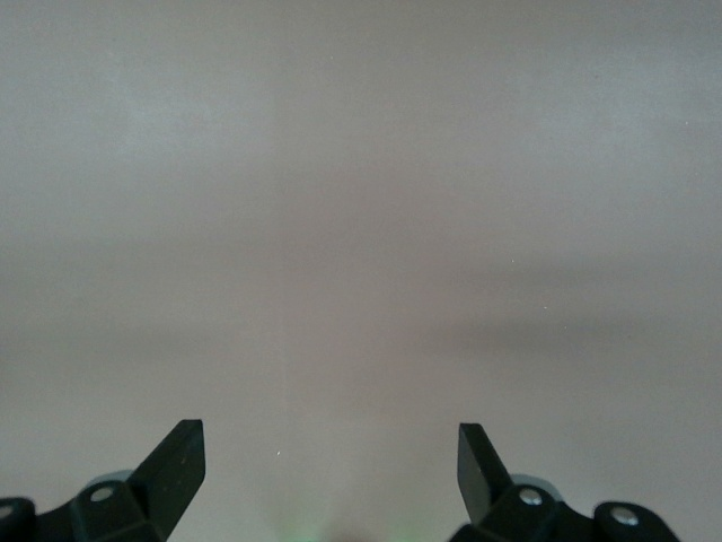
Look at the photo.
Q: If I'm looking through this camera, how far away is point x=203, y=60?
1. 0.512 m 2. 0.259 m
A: 1. 0.512 m
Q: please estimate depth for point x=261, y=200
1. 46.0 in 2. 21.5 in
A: 2. 21.5 in
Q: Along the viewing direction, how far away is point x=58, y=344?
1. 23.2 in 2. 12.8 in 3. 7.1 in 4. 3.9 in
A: 1. 23.2 in
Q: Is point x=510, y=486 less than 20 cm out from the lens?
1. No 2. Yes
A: 2. Yes
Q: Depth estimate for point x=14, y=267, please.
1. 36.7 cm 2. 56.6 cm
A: 2. 56.6 cm
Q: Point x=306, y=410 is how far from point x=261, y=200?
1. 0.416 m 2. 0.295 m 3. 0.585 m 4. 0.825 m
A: 2. 0.295 m
